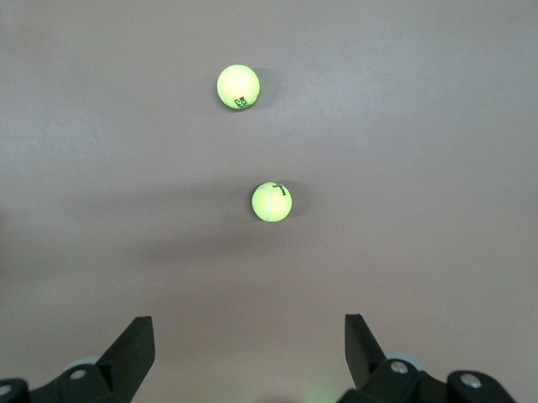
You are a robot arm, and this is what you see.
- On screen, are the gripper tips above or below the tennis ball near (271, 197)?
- Below.
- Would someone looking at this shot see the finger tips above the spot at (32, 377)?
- Yes.
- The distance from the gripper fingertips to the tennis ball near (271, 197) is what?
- Roughly 372 millimeters.
